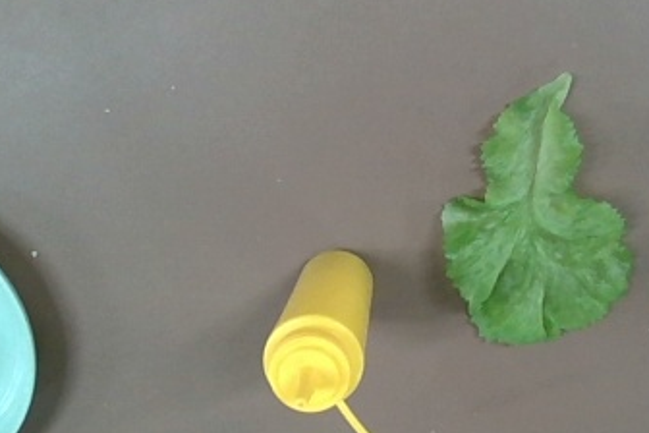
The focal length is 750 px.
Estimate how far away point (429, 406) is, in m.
0.511
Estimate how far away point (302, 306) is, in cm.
37.1
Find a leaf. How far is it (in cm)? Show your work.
Location: (537, 223)
Edge pixels: (491, 130), (568, 331)
Size in the image = √((568 − 491)² + (331 − 130)²) = 215 px
Physical size ≈ 14.2 cm
Depth = focal length × physical size ÷ size in the image = 750 × 14.2 ÷ 215 = 49.5 cm
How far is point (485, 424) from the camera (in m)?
0.515
